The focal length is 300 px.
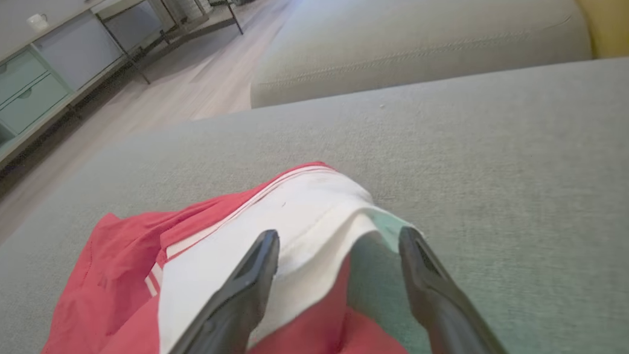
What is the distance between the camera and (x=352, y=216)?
11.2 cm

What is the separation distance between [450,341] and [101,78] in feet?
8.949

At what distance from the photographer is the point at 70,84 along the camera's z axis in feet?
6.581

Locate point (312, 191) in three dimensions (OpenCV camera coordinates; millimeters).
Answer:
(-1, 7, 144)

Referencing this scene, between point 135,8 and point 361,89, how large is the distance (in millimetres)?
2633

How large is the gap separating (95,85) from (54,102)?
333 millimetres

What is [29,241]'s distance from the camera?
1.189ft

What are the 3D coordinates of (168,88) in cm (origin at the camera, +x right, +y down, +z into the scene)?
(-89.2, -53.4, 193.9)

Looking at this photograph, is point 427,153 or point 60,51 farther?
point 60,51

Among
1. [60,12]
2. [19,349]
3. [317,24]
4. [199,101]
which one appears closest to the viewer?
[19,349]

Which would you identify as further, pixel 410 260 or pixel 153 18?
pixel 153 18

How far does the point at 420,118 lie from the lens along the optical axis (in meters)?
0.257

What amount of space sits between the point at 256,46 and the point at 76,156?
1180mm

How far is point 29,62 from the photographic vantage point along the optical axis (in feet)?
5.924

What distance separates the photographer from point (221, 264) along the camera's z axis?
13.5 cm

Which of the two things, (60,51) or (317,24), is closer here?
(317,24)

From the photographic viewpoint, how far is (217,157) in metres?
0.329

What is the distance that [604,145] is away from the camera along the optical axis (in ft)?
0.562

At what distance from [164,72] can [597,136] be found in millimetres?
2502

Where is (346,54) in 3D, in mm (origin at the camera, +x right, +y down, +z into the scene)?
(52, -198, 506)

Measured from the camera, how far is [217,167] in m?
0.312

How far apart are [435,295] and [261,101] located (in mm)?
550

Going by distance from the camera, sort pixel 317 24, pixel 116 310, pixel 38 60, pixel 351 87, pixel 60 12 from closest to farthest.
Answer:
pixel 116 310
pixel 351 87
pixel 317 24
pixel 38 60
pixel 60 12
